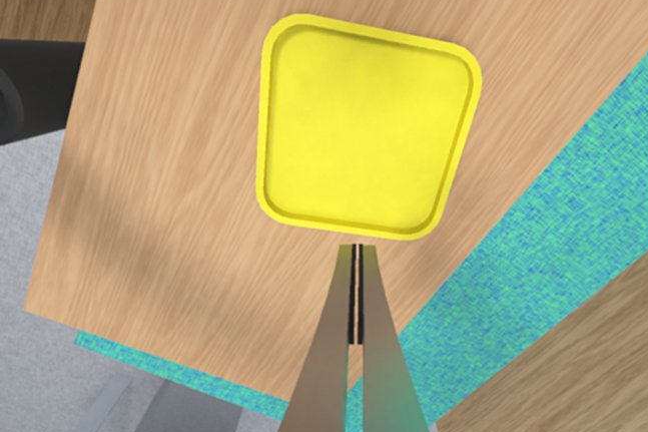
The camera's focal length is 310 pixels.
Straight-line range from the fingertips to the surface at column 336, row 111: 7.4 in.
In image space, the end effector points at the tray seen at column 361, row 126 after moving up.
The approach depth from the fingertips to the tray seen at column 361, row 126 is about 7.3 in.
